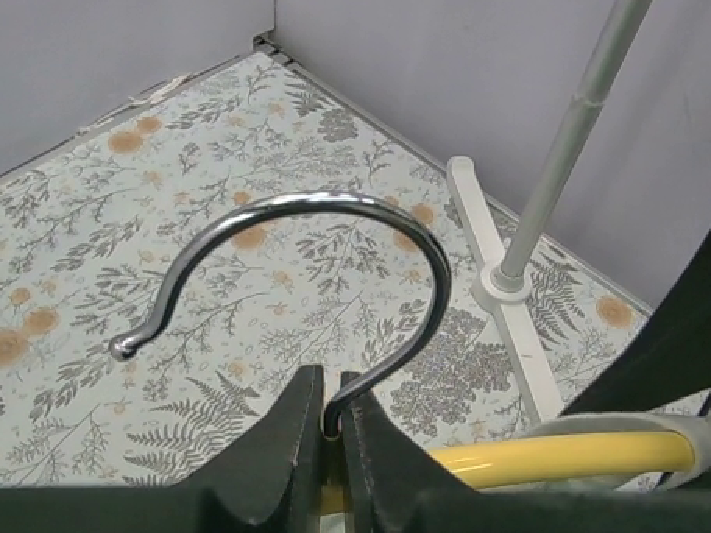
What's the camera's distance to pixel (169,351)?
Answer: 0.568m
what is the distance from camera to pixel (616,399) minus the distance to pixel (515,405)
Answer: -0.390m
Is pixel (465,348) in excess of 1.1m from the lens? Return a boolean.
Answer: false
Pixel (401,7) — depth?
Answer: 0.745m
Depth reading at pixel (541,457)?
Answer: 0.151m
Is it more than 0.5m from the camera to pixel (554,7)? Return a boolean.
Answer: true
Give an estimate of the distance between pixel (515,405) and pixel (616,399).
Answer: 0.406m
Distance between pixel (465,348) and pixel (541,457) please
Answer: 0.473m
